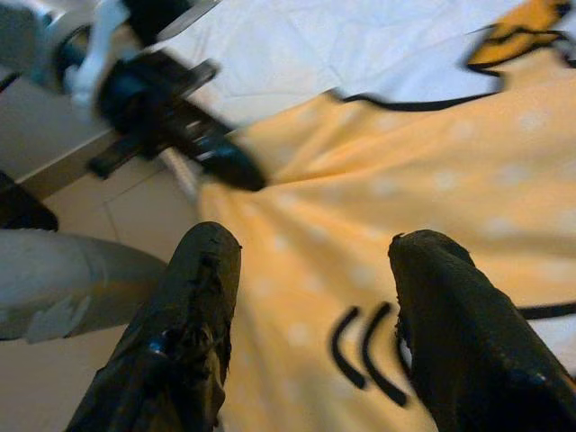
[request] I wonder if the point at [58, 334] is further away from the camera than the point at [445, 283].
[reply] Yes
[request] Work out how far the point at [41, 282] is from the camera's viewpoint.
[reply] 308 mm
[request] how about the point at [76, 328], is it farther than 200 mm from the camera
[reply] Yes
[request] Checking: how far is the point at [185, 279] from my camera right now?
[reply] 71 mm
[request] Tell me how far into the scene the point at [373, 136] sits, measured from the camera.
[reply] 218 mm
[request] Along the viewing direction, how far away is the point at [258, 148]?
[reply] 227 mm
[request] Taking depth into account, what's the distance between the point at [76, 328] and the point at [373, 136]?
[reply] 329 mm
